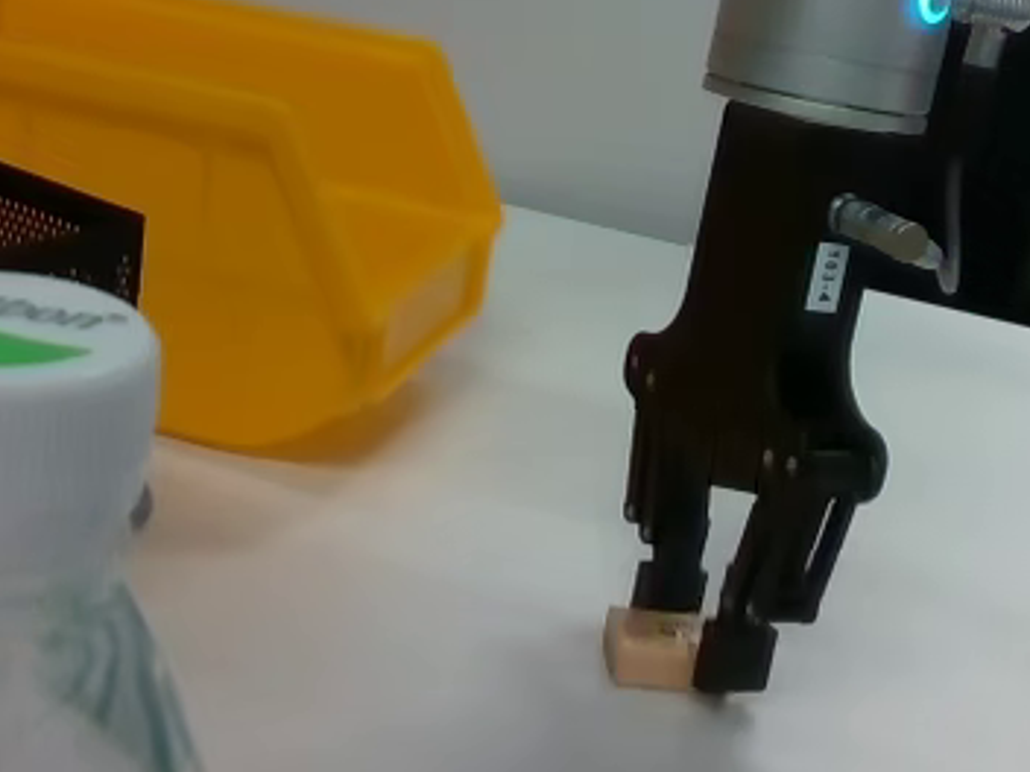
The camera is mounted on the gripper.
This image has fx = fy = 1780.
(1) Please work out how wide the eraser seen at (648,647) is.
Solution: about 2.4cm
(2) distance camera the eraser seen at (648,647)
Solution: about 46.4cm
